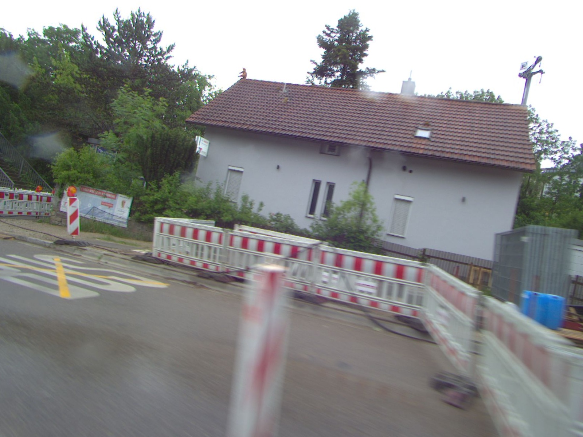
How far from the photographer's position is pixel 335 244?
12.4 metres

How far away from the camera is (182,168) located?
48.6ft

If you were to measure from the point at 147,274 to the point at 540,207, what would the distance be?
42.2m

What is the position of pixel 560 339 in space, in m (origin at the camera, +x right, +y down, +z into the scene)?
(4.92, 2.12, 6.21)

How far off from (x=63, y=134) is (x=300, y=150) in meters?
17.3

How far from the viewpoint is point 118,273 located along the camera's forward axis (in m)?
8.14

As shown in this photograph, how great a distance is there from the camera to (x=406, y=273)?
20.6ft

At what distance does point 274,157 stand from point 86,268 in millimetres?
8823

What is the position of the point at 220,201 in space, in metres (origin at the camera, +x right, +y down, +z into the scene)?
(-2.68, -0.62, 13.92)

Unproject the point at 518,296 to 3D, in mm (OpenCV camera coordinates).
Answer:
(5380, 1766, 8131)

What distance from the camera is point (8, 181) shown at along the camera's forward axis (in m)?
18.5

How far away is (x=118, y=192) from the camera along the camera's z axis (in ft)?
48.4

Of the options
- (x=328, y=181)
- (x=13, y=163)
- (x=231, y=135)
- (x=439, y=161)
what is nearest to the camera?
(x=439, y=161)

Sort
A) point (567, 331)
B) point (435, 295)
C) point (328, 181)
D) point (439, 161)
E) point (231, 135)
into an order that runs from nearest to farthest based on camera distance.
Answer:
point (435, 295) < point (567, 331) < point (439, 161) < point (328, 181) < point (231, 135)

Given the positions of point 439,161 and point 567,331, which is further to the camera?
point 439,161

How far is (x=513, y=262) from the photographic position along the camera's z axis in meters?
8.69

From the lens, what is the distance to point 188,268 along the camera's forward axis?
8702 millimetres

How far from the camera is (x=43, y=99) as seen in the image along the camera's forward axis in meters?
28.1

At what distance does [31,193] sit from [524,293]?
20.3 meters

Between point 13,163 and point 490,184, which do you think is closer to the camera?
point 490,184

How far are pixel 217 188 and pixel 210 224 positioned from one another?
395cm

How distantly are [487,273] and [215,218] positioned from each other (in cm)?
976

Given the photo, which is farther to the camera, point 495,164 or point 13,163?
point 13,163
